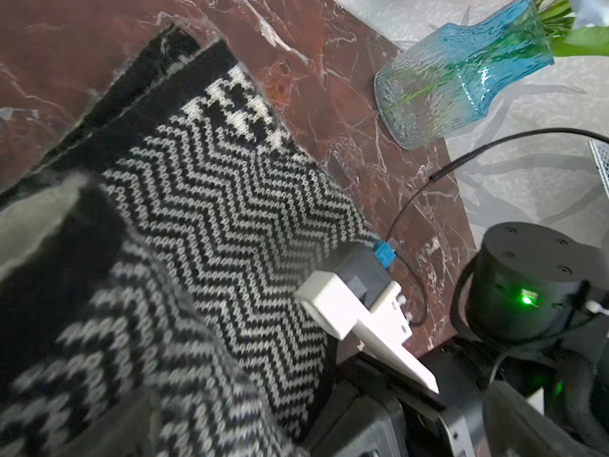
* **additional distance the point at (582, 174) beyond the point at (220, 142):** 33.2 cm
* **farther item, the point at (423, 120) vs the point at (487, 327):** The point at (423, 120)
* **distance from camera to the point at (244, 35):** 29.1 cm
* **farther object (the point at (17, 176) | the point at (568, 103)):** The point at (568, 103)
